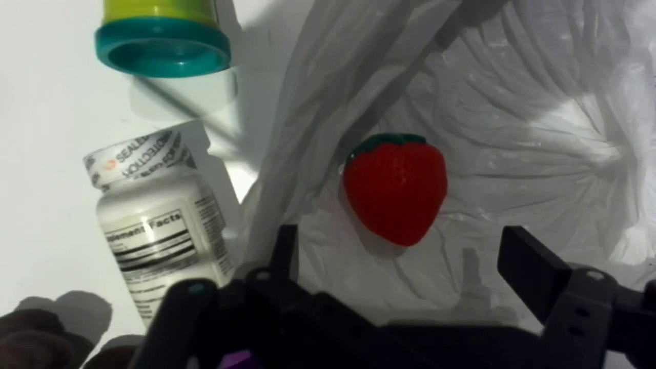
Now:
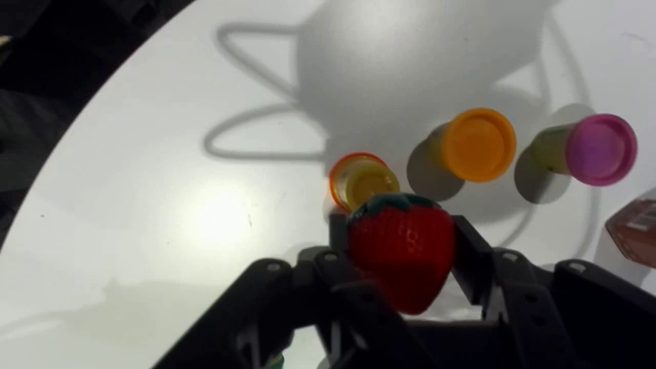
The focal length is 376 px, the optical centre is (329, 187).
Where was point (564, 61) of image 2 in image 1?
out of view
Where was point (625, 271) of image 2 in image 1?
out of view
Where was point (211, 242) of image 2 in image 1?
out of view
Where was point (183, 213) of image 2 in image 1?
out of view
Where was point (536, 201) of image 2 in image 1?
out of view
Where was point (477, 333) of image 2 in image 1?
on the gripper
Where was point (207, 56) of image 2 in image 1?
out of view
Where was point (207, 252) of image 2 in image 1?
out of view
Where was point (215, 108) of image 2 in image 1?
out of view
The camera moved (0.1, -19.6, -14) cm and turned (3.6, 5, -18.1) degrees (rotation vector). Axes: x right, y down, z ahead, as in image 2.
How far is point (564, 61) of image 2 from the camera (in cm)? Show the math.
Match in image 1: out of view, so can't triangulate
Estimated depth ≈ 30.9 cm
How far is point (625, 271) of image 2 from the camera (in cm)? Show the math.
Match in image 1: out of view, so can't triangulate
Estimated depth ≈ 33.8 cm
